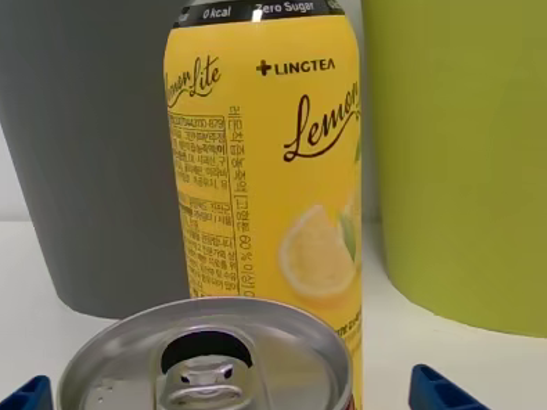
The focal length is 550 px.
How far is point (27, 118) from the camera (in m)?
0.29
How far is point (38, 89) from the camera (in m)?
0.28
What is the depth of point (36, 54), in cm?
26.6
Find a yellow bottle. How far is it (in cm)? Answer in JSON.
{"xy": [262, 90], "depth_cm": 14.8}
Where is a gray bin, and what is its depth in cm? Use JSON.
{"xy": [71, 20], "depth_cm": 25.3}
